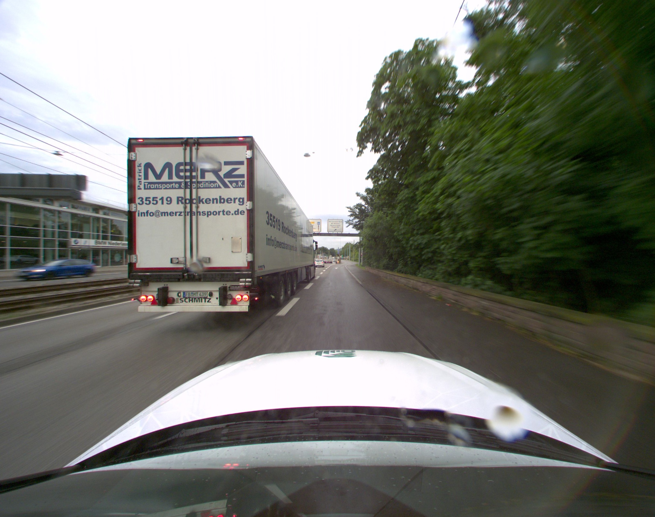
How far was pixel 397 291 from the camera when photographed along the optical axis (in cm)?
1054

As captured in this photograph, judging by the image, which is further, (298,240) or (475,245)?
(298,240)

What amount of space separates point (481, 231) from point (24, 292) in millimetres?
17470

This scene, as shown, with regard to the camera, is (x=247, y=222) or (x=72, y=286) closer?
(x=247, y=222)

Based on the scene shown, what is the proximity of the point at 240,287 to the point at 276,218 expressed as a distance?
3160mm

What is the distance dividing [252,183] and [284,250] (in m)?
3.39

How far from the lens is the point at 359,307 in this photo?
7599 millimetres

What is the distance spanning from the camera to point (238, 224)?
4338 mm

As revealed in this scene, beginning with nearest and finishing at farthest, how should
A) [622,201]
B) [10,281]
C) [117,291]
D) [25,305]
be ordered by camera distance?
[622,201]
[25,305]
[117,291]
[10,281]

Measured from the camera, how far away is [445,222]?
29.9ft

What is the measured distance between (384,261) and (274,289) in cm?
1367

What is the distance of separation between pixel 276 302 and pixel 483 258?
21.3 ft

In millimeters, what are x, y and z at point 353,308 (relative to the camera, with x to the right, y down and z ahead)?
(642, 1550, 7424)

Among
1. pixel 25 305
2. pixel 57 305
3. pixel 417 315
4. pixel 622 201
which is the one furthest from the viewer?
pixel 57 305

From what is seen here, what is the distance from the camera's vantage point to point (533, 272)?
610 cm

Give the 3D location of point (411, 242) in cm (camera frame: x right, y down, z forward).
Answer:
(362, -66, 1123)

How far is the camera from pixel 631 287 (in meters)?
4.59

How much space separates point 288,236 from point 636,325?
7.94 metres

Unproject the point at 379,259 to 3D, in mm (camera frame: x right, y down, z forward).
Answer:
(4479, 207, 23039)

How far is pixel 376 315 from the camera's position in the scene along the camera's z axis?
6584 millimetres

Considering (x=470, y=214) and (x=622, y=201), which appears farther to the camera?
(x=470, y=214)

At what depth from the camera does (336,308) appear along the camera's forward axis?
7.49 m

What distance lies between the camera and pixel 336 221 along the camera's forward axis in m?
41.8
